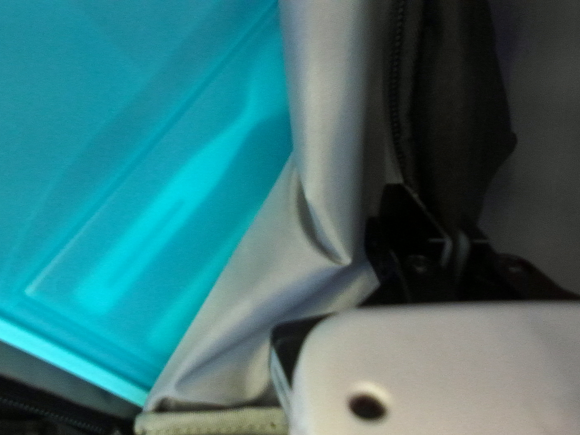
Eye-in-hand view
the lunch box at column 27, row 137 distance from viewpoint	11.6 centimetres
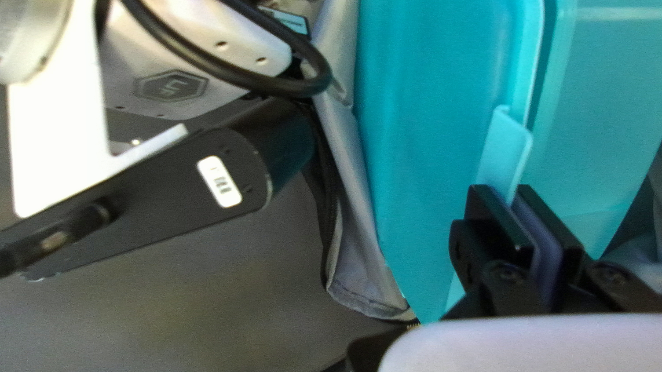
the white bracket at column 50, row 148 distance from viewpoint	16.4 centimetres
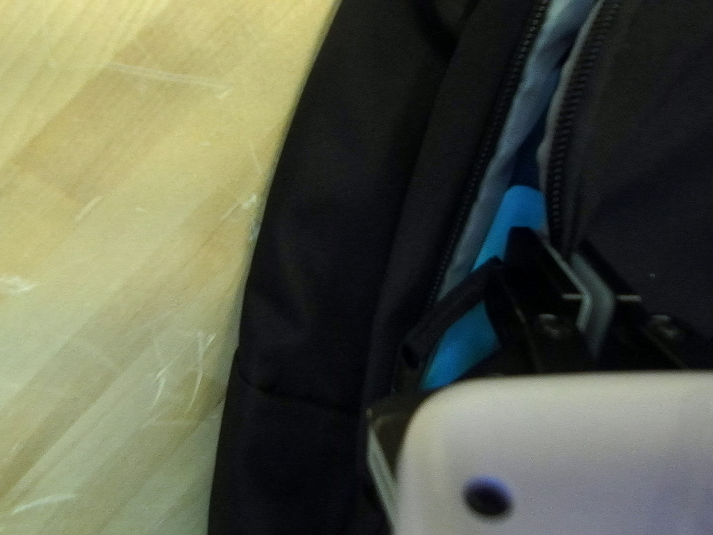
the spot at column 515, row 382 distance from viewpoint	9.3 centimetres
